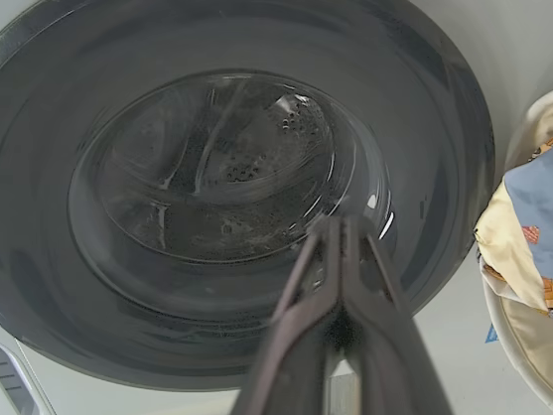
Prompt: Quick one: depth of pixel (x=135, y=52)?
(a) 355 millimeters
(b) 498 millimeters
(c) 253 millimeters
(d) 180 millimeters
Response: a

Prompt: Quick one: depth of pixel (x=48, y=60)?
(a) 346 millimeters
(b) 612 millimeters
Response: a

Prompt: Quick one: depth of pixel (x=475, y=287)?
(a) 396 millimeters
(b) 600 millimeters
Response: b

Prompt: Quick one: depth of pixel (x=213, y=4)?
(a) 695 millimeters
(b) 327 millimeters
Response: b

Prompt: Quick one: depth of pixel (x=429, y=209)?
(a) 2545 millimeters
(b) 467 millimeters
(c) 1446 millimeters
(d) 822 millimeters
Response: b

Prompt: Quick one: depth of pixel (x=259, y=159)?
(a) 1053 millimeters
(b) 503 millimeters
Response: b

